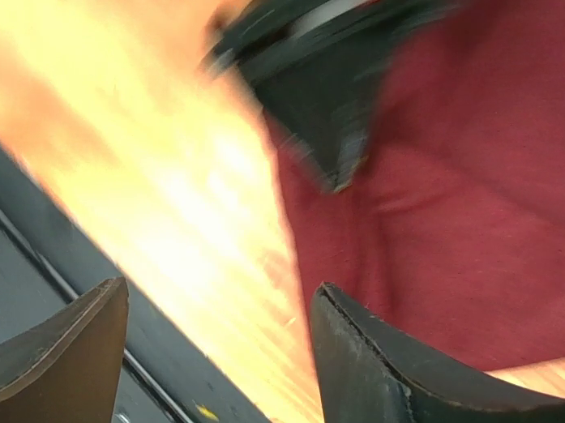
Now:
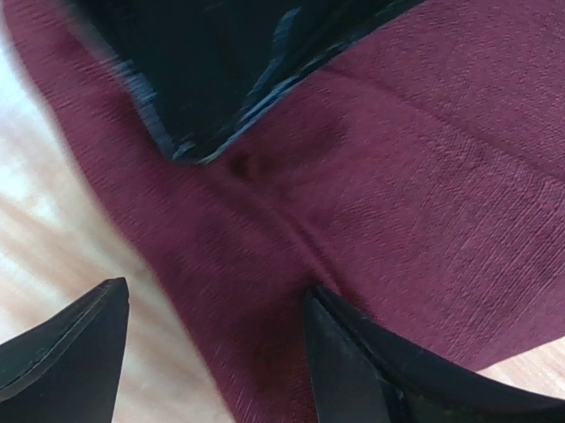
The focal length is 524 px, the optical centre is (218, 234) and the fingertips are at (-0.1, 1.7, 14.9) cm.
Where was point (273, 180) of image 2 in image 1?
[372, 210]
